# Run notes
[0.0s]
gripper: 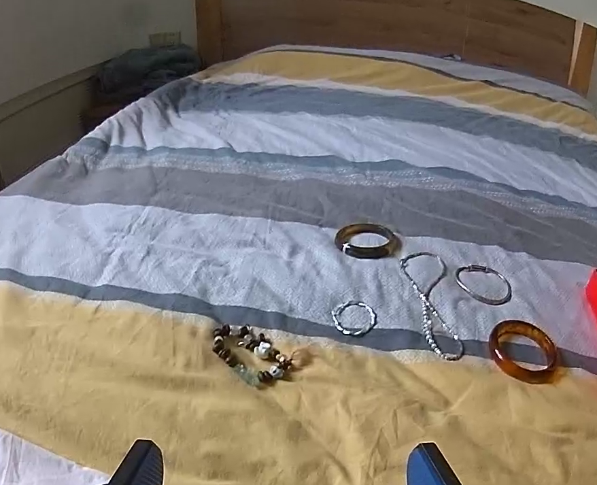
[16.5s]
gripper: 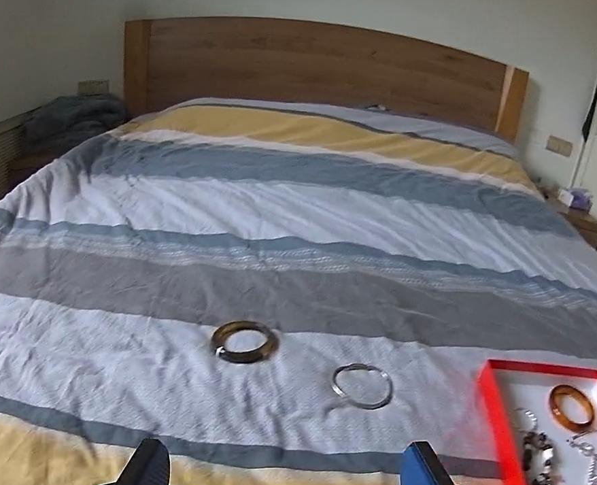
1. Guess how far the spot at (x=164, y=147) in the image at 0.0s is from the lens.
80.9 cm.
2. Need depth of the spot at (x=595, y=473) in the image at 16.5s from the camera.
34.7 cm.
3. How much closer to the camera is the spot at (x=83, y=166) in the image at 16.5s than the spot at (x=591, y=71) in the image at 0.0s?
47.3 cm.
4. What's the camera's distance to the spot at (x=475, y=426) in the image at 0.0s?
29.0 cm.
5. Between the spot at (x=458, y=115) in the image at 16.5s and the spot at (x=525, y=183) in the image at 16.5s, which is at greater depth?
The spot at (x=458, y=115) in the image at 16.5s.
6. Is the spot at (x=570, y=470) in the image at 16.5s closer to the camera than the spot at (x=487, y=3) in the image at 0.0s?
Yes.
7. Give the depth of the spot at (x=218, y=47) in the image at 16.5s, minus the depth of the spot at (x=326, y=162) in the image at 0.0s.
96.7 cm.
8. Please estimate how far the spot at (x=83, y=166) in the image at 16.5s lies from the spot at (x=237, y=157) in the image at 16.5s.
44.9 cm.
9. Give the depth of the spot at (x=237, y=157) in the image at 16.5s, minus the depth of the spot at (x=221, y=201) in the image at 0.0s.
62.8 cm.
